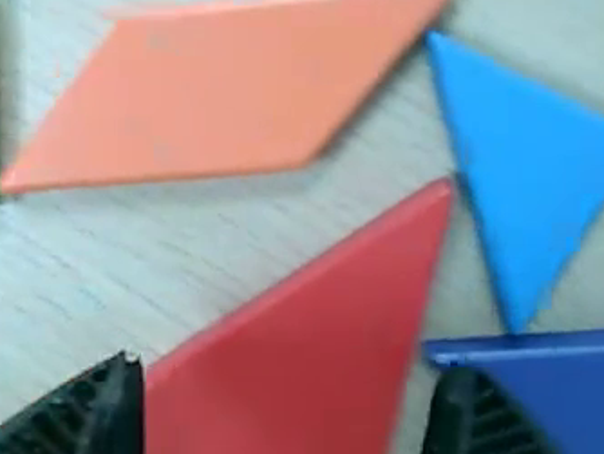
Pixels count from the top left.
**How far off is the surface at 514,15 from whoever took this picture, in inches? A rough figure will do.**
5

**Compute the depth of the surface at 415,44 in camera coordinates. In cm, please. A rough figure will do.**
14

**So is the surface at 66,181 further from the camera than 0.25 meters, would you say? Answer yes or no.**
No.

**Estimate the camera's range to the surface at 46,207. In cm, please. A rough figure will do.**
14

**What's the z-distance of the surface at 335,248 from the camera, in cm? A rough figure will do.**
14

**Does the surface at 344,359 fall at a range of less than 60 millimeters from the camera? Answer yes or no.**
No.

